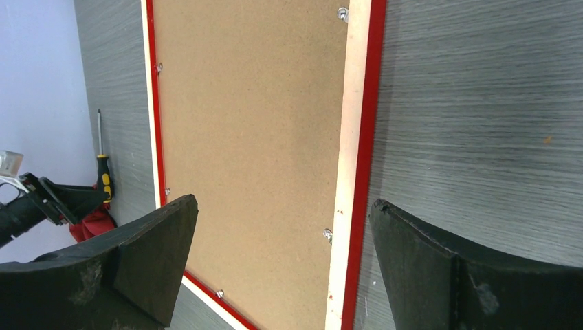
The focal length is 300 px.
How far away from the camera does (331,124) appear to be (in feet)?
0.763

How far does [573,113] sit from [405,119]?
82mm

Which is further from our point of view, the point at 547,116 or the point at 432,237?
the point at 547,116

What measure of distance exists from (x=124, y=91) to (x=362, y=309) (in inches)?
20.18

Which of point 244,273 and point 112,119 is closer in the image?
point 244,273

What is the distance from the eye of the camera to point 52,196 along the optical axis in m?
0.517

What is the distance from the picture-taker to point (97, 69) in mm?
601

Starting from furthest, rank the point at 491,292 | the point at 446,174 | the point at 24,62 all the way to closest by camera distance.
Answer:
the point at 24,62 → the point at 446,174 → the point at 491,292

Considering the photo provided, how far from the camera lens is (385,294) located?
0.749 ft

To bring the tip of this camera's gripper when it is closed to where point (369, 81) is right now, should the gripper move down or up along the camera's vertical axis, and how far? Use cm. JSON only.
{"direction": "up", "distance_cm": 7.7}

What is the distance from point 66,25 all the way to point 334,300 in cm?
85.4

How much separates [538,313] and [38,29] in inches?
36.55

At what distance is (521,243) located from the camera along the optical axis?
164 millimetres

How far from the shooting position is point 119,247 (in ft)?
0.275

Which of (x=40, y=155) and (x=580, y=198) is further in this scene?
(x=40, y=155)

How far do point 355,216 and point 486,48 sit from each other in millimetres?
133

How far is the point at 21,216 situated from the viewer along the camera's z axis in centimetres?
50.7

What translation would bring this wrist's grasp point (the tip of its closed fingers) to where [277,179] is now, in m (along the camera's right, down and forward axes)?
(-0.007, -0.008, 0.138)

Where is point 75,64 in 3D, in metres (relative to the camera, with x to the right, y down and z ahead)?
(-0.507, -0.248, 0.703)

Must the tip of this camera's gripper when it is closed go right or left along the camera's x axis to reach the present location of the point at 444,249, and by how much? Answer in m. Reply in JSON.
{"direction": "right", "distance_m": 0.046}

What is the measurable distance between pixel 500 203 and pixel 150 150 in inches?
18.59

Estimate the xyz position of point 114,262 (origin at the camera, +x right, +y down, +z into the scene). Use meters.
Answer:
(-0.048, 0.026, 0.081)

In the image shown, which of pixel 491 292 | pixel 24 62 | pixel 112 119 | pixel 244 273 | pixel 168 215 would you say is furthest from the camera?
pixel 24 62

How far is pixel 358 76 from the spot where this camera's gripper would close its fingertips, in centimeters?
10.7

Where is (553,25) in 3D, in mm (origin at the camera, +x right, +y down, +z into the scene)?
(128, -69, 143)

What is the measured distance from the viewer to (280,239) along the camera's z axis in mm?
296

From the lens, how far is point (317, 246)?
0.862ft
